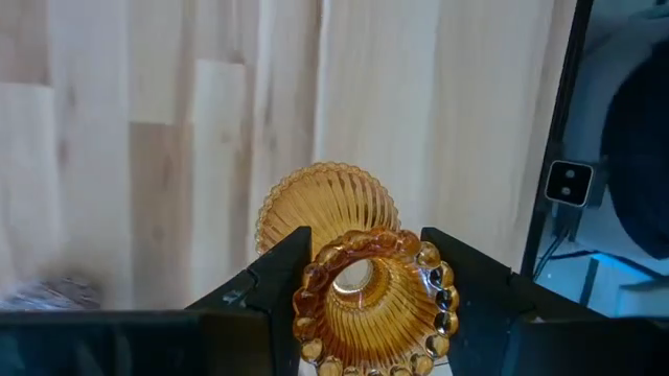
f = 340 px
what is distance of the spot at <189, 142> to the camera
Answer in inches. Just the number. 10.1
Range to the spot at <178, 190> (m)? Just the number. 0.261
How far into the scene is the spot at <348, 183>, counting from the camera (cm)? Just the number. 13.9
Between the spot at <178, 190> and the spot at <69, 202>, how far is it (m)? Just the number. 0.072
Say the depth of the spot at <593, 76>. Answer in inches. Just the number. 14.4
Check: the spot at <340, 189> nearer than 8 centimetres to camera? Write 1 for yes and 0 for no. 0
